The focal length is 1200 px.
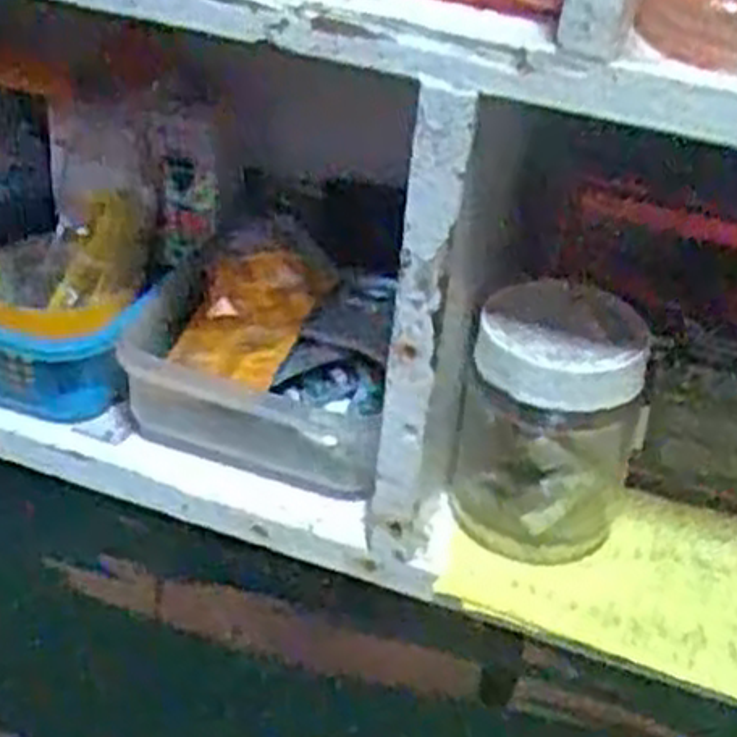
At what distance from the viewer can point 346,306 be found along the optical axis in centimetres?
59.5

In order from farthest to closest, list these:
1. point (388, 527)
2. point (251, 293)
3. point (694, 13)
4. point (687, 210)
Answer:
point (251, 293) → point (388, 527) → point (687, 210) → point (694, 13)

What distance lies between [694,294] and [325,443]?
0.172m

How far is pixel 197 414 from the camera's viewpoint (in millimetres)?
550

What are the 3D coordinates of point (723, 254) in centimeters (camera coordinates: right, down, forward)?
(14.4, -4.6, 48.4)

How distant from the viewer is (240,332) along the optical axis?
58.2 cm

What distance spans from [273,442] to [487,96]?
21.1cm

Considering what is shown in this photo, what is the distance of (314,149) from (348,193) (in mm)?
37

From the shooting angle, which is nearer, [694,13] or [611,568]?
[694,13]

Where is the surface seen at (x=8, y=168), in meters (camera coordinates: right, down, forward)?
(-0.211, -0.117, 0.698)

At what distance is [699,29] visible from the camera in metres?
0.367

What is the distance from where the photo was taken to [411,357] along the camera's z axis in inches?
18.41

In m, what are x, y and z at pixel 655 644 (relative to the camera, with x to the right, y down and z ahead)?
(0.115, 0.110, 0.490)

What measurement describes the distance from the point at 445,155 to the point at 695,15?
9.7 cm

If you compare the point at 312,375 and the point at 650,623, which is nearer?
the point at 650,623

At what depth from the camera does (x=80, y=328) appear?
0.566 meters

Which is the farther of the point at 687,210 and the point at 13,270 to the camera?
the point at 13,270

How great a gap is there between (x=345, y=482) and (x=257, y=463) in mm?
44

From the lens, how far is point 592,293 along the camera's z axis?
1.670 feet

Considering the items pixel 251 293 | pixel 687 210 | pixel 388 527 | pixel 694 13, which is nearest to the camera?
pixel 694 13

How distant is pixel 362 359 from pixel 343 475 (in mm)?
55

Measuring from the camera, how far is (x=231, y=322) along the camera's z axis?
1.942 ft

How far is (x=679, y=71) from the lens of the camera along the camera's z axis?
0.375 meters
